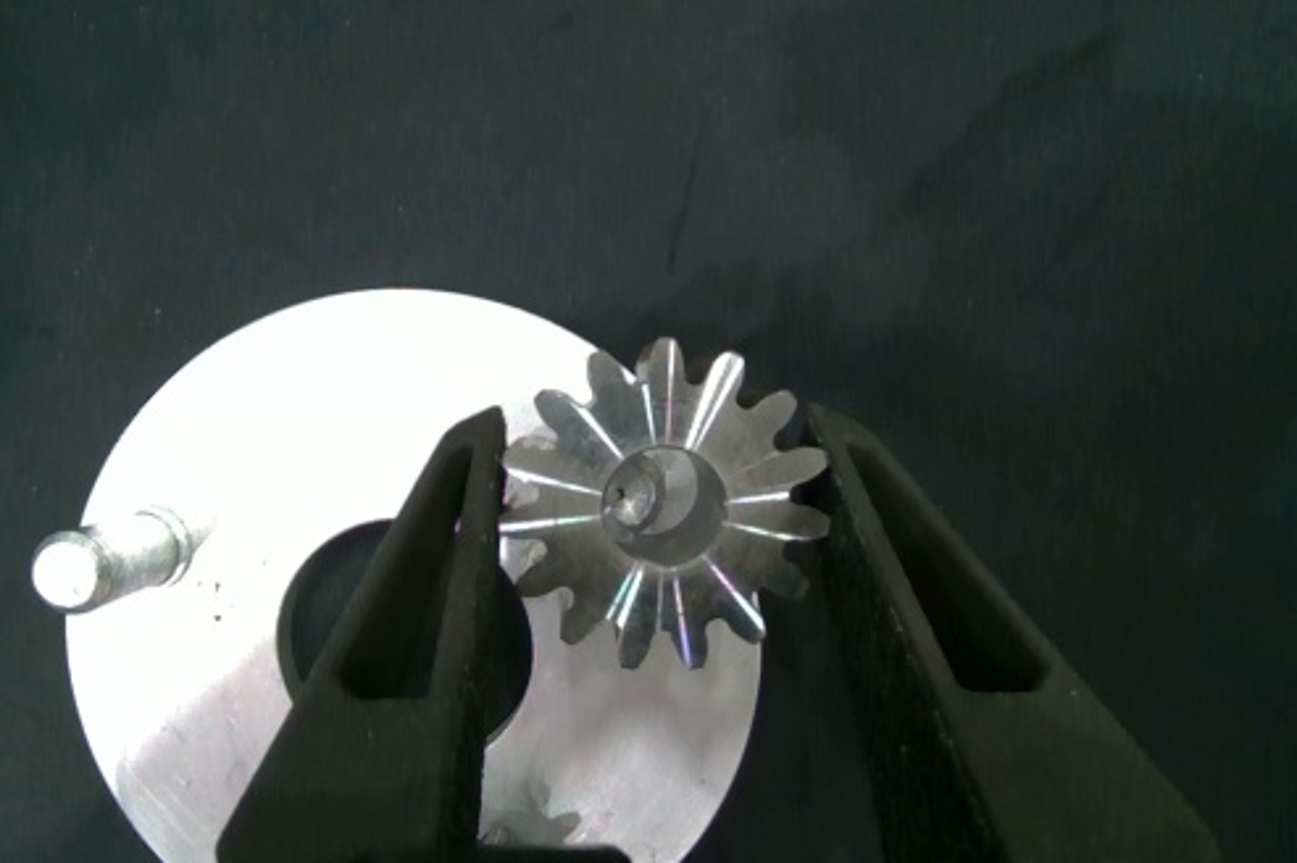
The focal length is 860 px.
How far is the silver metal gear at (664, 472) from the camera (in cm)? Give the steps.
True size: about 3.6 cm
Edges: (664, 340), (664, 630)
Size in the image = 630 - 340 = 290 px
Depth = focal length * true size / size in the image = 860 * 3.6 / 290 = 10.7 cm
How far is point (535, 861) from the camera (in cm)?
6.4
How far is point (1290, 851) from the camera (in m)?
0.165
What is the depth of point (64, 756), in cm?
17.8
